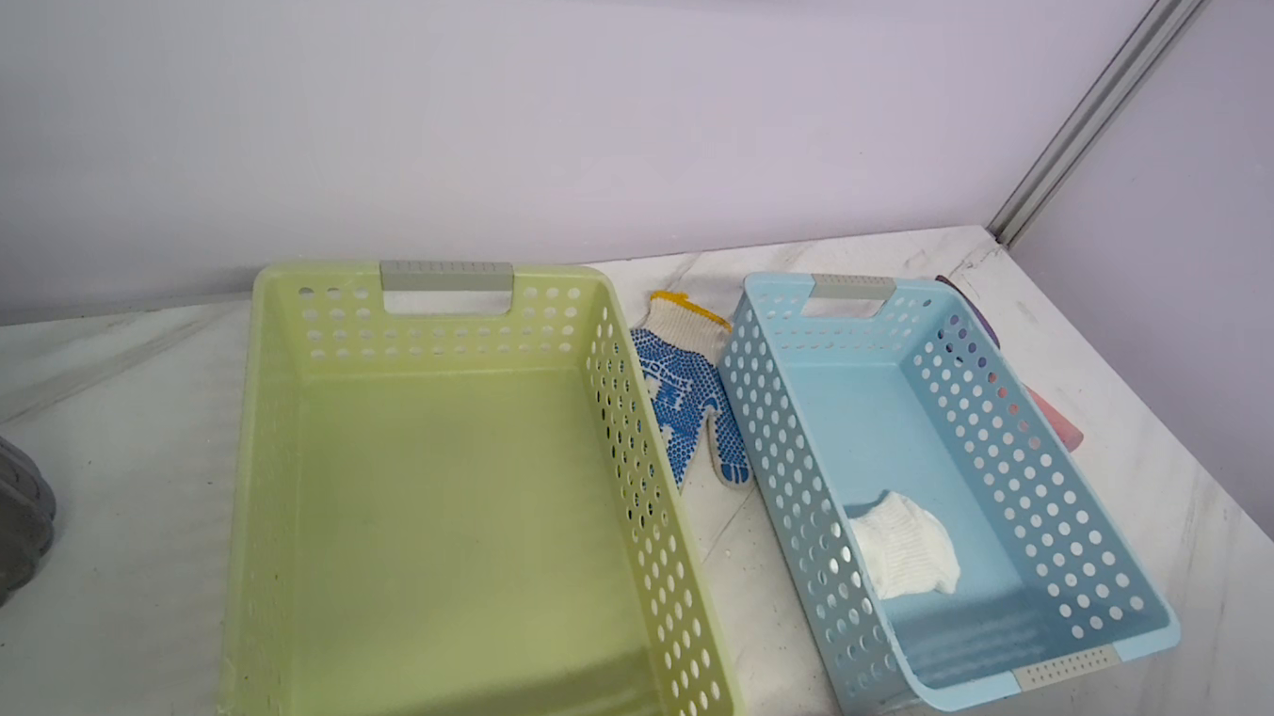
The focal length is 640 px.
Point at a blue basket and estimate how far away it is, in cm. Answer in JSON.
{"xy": [888, 401], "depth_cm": 55.7}
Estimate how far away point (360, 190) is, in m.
0.451
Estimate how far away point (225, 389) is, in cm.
40.2
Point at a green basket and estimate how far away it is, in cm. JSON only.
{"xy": [474, 641], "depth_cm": 35.3}
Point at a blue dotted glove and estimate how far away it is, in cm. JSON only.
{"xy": [681, 339], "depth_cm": 52.1}
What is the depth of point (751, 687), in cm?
38.4
